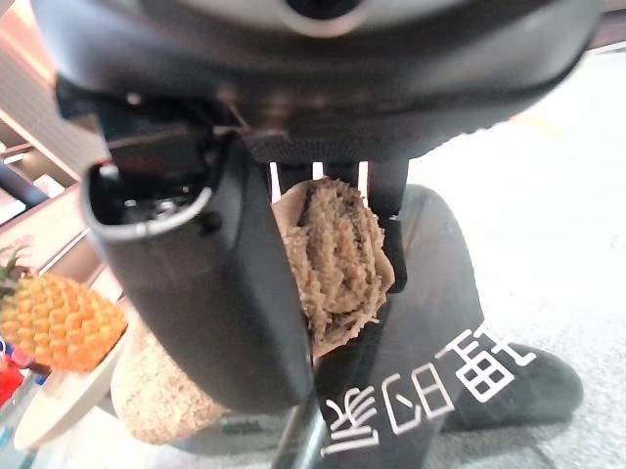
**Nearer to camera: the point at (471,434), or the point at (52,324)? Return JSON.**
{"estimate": "point at (471,434)"}

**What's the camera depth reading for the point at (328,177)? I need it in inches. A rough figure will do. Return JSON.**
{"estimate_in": 4}

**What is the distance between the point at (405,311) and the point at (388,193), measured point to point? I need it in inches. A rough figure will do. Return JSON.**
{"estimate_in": 2}

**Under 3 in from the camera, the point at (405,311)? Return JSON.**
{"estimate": false}

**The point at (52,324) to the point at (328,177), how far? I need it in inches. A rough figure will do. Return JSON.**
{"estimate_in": 14}

